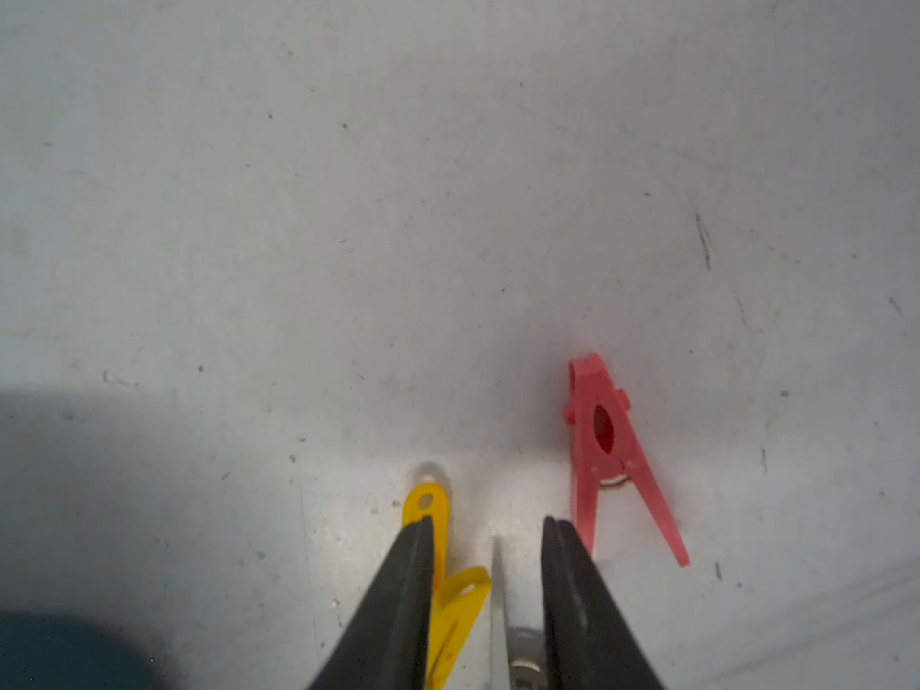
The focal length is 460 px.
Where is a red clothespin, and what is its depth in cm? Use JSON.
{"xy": [610, 461], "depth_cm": 11.2}
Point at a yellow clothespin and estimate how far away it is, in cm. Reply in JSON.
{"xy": [461, 593], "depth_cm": 11.2}
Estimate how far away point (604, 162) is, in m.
0.118
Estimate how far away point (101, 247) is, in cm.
12.3
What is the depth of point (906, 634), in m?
0.124
